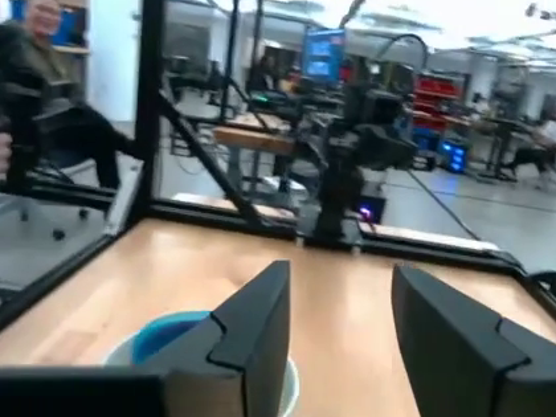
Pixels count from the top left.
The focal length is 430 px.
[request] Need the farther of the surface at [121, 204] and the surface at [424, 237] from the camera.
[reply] the surface at [424, 237]
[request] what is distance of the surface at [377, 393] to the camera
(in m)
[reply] 0.438 m
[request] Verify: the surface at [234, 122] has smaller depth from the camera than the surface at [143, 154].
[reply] no
